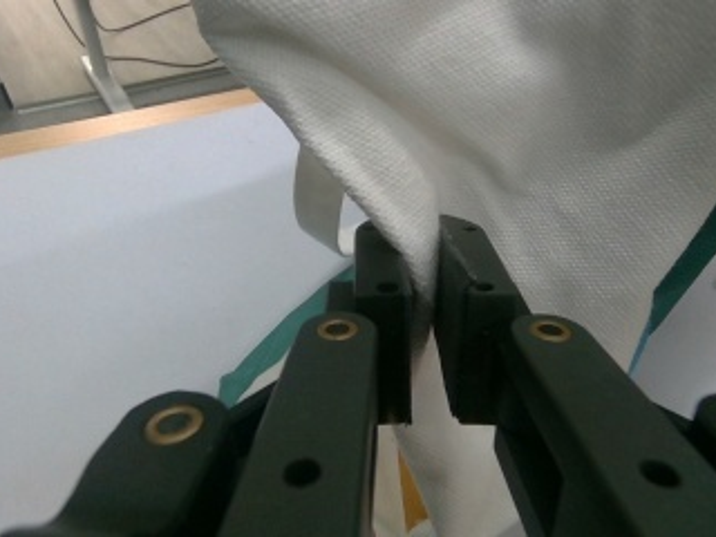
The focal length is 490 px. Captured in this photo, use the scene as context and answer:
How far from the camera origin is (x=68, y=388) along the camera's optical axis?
24.8 centimetres

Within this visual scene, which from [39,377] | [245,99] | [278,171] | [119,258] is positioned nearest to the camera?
[39,377]

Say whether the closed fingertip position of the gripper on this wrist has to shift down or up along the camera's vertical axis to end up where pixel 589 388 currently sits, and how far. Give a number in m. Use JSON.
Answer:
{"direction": "down", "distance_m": 0.020}

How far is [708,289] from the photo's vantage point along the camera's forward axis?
35.5 centimetres

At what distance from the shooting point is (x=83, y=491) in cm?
5.3

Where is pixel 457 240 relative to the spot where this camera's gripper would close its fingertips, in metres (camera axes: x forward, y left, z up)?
(-0.005, -0.011, 0.001)

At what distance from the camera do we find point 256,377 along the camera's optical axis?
24.9 cm

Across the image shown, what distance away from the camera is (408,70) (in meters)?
0.10

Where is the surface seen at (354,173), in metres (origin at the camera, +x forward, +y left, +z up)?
(0.098, 0.001, 0.019)

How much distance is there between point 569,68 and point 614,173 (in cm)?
3.0

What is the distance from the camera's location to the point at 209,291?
0.30 meters

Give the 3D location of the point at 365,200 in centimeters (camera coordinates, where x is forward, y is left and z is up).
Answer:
(9.9, -0.2, 1.4)

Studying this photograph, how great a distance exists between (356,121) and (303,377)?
0.178 ft

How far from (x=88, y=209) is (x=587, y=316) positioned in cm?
32.3

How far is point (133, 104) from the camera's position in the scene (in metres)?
1.61

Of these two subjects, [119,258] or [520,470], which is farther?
[119,258]

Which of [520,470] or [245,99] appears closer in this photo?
[520,470]

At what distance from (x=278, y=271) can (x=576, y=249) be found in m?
0.22

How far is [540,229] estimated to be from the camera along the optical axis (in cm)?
13.3

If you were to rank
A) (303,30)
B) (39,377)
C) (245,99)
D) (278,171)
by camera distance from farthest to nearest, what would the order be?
(245,99) > (278,171) > (39,377) > (303,30)

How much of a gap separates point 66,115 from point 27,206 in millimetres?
1402

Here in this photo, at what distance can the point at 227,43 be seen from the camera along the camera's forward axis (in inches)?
3.68

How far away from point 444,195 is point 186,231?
0.25 metres

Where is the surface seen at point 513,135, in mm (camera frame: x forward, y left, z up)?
(120, -39, 34)

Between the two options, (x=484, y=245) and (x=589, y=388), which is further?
(x=484, y=245)

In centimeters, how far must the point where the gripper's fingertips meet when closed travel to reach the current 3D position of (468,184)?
3.5

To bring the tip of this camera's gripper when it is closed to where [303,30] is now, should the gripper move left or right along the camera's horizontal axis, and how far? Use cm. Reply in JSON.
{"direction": "left", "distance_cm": 2.0}
